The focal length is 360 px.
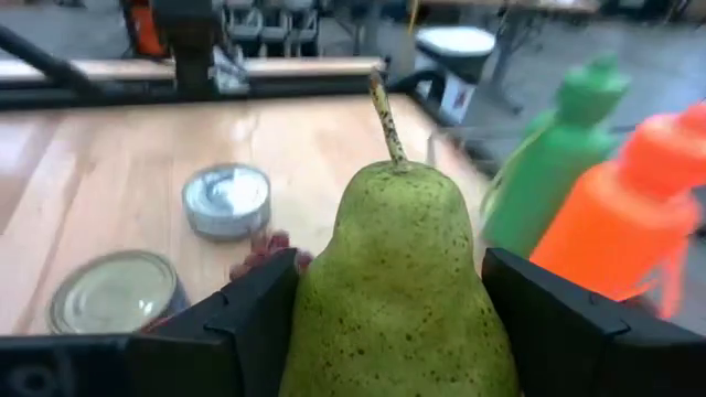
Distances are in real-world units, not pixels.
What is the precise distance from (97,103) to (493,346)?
611 millimetres

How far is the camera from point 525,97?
110.51 inches

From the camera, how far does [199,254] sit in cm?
33.3

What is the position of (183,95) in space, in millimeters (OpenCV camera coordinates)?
(-261, -162, 541)

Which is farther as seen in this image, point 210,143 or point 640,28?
point 640,28

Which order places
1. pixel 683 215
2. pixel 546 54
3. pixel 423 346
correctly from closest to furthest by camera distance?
pixel 423 346 → pixel 683 215 → pixel 546 54

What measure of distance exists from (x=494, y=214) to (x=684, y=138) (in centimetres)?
17.7

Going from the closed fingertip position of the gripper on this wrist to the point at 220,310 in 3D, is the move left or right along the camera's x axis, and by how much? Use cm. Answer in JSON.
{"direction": "left", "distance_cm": 3.6}

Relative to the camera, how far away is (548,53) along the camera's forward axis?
3.796m

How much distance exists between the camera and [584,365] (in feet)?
0.210

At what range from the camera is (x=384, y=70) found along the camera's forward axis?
2.297ft

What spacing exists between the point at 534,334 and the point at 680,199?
22.4 centimetres

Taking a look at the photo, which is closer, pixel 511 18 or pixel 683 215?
pixel 683 215

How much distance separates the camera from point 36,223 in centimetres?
34.1

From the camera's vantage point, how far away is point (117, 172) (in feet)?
1.350

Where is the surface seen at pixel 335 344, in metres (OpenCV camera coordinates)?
(-0.004, 0.032, 0.079)

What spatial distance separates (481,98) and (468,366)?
2903 millimetres

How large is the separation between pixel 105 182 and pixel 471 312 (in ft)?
1.447

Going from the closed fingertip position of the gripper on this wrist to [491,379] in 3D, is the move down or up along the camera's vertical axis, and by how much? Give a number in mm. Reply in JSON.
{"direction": "down", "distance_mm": 21}

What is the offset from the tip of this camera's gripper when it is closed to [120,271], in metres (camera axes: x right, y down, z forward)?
(-0.182, 0.032, 0.151)

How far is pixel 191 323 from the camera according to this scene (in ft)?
0.203

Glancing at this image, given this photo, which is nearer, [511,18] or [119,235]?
[119,235]

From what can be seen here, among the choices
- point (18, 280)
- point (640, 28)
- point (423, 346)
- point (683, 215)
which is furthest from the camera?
point (640, 28)

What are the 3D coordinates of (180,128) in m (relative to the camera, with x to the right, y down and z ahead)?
(-0.245, -0.103, 0.498)

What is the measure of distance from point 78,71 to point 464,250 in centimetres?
60.8

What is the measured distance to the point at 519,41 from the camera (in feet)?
8.672

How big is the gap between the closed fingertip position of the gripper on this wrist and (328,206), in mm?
299
